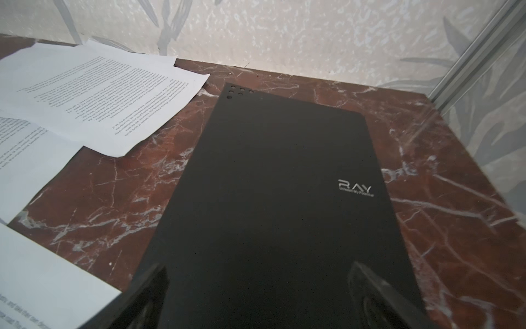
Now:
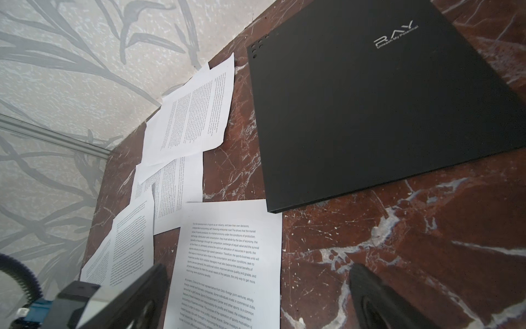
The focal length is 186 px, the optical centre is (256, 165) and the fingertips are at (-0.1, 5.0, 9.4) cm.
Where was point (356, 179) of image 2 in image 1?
out of view
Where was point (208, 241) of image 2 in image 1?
out of view
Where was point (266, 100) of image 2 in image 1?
[211, 148]
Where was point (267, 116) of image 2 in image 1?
[200, 167]
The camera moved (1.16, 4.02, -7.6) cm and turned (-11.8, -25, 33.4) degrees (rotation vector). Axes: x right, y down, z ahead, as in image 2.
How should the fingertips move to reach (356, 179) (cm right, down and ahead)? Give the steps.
Match in image 1: out of view, so can't triangulate
Depth ≈ 19.4 cm
Right of the camera ≈ 10.5 cm
Down from the camera ≈ 1.3 cm
Offset = (right, down, depth) - fingertips = (10.5, 1.3, 19.4) - (-0.1, 5.0, 9.4) = (10.6, -3.7, 10.0) cm
Would closing now pinch that exact spot? no
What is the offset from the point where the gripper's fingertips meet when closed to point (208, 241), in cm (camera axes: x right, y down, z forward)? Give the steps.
Match in image 1: out of view, so can't triangulate
Depth ≈ 30.1 cm
Right of the camera ≈ -7.7 cm
Down from the camera ≈ 11.4 cm
Offset = (right, down, depth) - fingertips = (-7.7, 11.4, 30.1) - (-0.1, 5.0, 9.4) = (-7.6, 6.4, 20.7) cm
Would closing now pinch that exact spot? no
